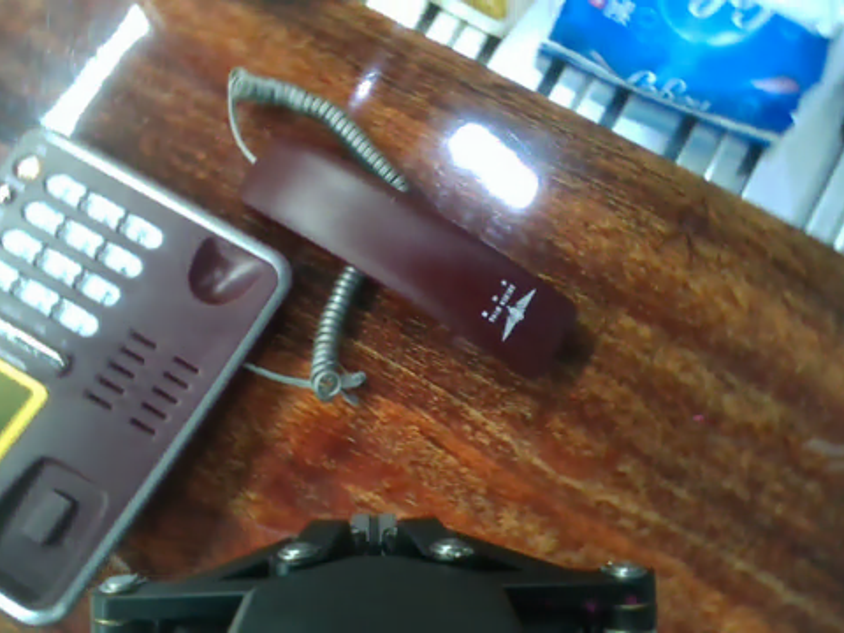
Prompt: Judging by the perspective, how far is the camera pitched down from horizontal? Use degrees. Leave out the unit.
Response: 82

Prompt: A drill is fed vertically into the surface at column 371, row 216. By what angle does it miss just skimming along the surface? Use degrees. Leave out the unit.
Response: 87

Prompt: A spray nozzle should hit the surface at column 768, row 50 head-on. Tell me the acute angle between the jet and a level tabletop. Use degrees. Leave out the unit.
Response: 74

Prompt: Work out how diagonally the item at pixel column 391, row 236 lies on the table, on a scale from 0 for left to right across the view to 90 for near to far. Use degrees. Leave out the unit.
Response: 32

